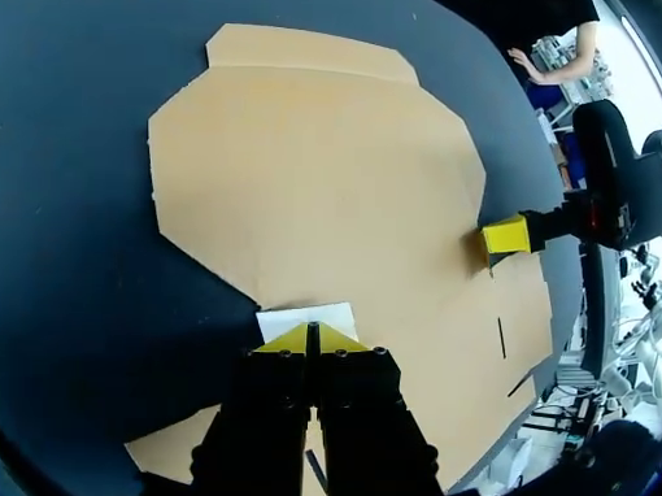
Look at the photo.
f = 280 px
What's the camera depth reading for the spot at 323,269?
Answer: 138 mm
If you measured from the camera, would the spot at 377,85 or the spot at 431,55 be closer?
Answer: the spot at 377,85
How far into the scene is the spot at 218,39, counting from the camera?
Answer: 128 mm
